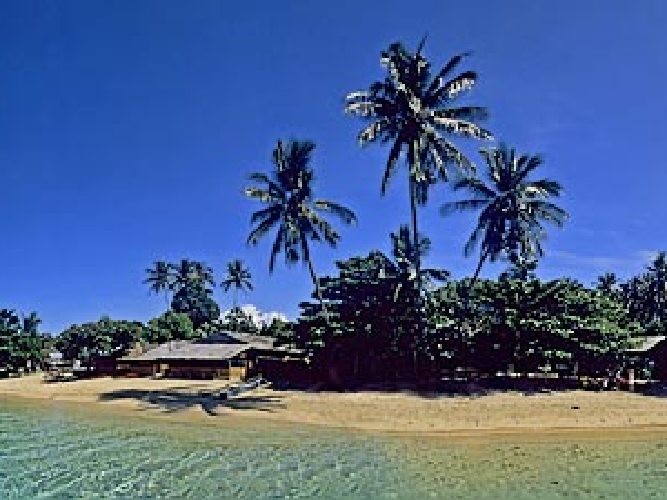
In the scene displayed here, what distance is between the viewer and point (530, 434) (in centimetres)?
2268

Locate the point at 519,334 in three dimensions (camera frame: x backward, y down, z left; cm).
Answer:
(-3180, 340, -753)

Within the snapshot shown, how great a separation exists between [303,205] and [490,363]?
34.3 ft

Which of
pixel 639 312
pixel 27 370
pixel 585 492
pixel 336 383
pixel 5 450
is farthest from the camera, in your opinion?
pixel 27 370

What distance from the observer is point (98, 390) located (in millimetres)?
40861

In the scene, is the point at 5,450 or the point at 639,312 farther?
the point at 639,312

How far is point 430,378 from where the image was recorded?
107 ft

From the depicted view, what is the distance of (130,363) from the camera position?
49.3 metres

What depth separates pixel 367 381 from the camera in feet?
111

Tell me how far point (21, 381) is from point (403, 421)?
36255mm

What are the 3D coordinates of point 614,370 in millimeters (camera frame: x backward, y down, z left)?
(-33604, 5189, -12174)

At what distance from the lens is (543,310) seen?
32.5 m

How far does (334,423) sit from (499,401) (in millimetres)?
6210

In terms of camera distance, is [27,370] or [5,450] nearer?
[5,450]

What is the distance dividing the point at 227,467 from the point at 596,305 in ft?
73.2

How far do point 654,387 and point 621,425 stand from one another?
965cm

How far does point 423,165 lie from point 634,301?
115 ft

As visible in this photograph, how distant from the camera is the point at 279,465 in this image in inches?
645

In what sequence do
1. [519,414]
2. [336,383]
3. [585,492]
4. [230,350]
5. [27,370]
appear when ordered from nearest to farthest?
[585,492]
[519,414]
[336,383]
[230,350]
[27,370]

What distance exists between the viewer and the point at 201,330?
64818mm

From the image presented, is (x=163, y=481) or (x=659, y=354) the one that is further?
(x=659, y=354)

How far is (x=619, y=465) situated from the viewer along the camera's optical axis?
16113mm

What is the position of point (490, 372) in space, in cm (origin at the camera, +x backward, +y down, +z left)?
(-3373, 520, -673)
